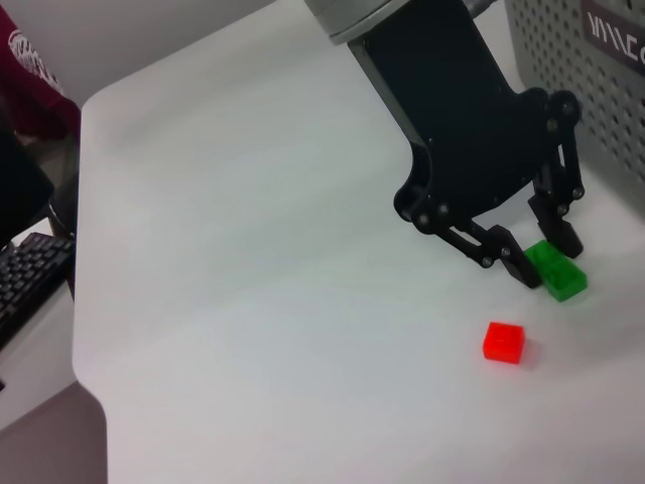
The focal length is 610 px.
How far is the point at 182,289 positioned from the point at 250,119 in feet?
0.58

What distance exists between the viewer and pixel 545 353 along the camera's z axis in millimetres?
283

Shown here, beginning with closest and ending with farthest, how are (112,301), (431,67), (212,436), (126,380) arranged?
(431,67) → (212,436) → (126,380) → (112,301)

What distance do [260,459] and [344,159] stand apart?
0.22m

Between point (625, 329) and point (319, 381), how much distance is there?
14.7cm

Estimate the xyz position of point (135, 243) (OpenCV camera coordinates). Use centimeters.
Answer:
(-14.3, -0.1, 45.4)

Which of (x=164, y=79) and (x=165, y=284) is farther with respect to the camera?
(x=164, y=79)

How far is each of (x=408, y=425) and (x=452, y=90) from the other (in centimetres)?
15.1

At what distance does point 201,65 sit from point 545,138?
449 millimetres

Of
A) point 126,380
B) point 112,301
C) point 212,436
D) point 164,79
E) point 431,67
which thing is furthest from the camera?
point 164,79

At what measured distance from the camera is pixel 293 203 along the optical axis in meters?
0.42

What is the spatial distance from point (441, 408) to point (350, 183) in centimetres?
17.9

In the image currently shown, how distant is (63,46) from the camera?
2.297 feet

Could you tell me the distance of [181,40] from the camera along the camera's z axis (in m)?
0.72

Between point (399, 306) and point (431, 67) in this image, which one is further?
point (399, 306)

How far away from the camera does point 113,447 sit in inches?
13.21

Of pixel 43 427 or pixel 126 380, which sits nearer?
pixel 126 380

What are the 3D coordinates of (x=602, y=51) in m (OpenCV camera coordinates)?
(0.119, -0.084, 0.269)

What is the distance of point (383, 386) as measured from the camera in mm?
301

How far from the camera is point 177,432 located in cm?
32.7

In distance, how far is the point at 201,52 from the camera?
0.64 metres

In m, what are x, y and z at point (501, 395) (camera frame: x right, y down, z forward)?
(0.078, 0.068, 0.277)

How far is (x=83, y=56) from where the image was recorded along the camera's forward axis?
0.71 metres
